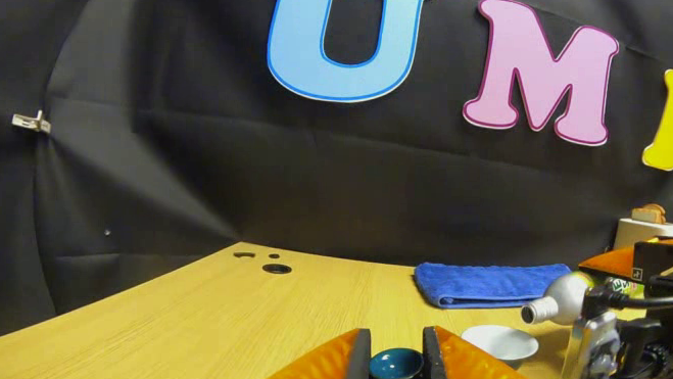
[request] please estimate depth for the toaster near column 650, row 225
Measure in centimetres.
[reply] 47.9 centimetres
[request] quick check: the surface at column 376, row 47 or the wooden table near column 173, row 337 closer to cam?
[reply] the wooden table near column 173, row 337
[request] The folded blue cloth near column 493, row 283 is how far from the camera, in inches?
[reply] 18.6 inches
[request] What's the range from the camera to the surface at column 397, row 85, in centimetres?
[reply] 56.6 centimetres
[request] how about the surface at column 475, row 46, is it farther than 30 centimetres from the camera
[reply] yes
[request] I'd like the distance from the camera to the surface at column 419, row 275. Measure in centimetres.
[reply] 54.5 centimetres
